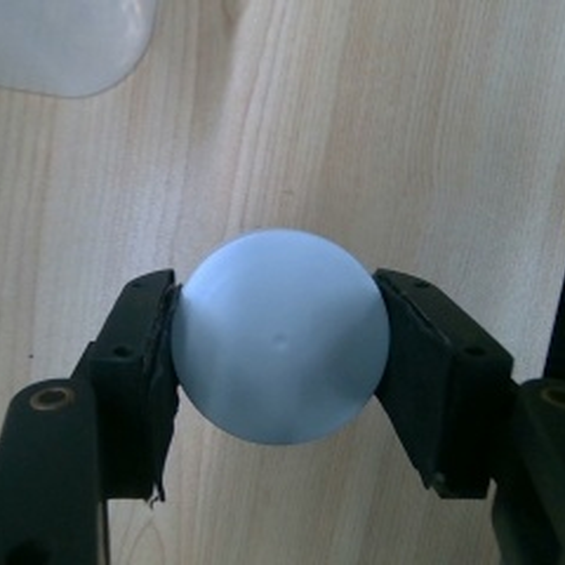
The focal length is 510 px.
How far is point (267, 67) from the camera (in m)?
0.174
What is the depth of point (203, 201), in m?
0.179
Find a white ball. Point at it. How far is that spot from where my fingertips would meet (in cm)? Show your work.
Where the fingertips would meet: at (265, 316), depth ≈ 11.4 cm
White ball: at (281, 333), depth ≈ 8.0 cm
Ahead = object depth − fingertip depth = 8.0 − 11.4 = -3.4 cm
Right of the fingertips ≈ 0.0 cm
Down from the fingertips ≈ 0.0 cm
Straight-line distance = √(ahead² + right² + down²) = √((-3.4)² + 0.0² + 0.0²) = 3.4 cm
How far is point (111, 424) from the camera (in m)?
0.072
